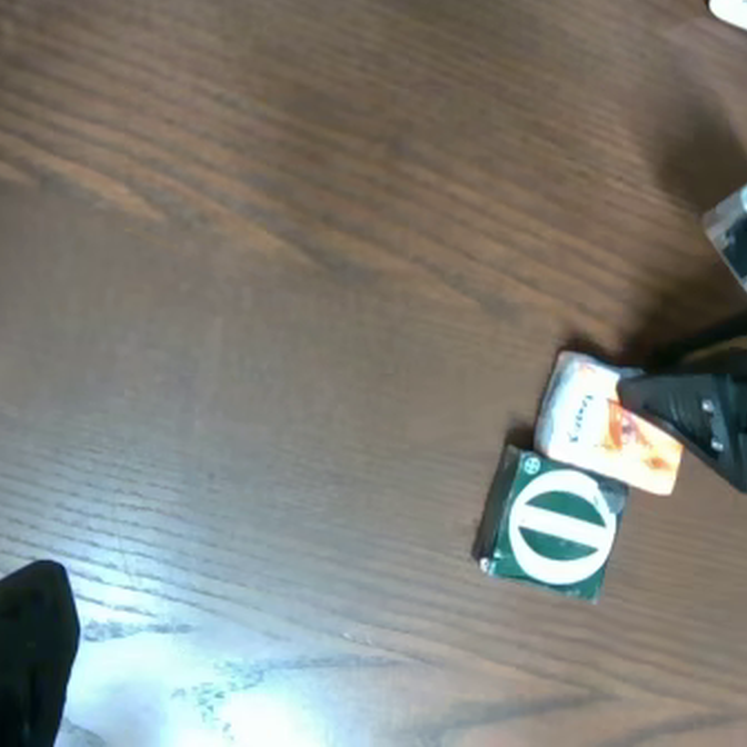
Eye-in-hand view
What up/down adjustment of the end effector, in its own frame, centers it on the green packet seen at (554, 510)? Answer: Down 0.155 m.
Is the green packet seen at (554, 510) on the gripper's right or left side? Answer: Right.
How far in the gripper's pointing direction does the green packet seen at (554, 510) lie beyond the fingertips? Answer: Approximately 0.213 m.
